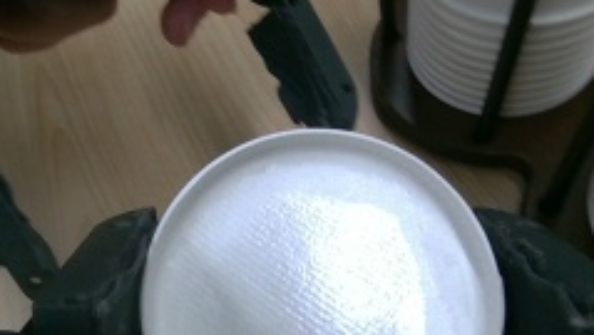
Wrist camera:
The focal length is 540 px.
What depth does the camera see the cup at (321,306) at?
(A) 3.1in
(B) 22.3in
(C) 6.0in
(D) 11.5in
(A) 3.1in
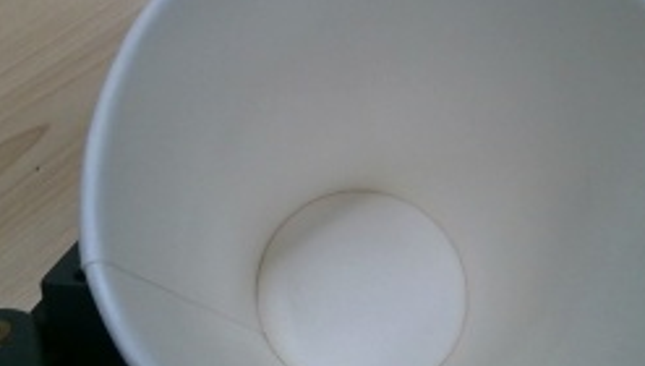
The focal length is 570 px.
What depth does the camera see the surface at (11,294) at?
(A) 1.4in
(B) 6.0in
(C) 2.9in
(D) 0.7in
(B) 6.0in
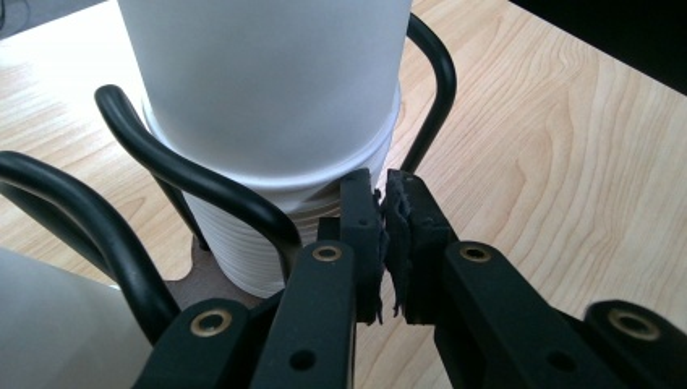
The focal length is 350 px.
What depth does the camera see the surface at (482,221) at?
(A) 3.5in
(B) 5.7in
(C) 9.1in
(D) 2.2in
(C) 9.1in
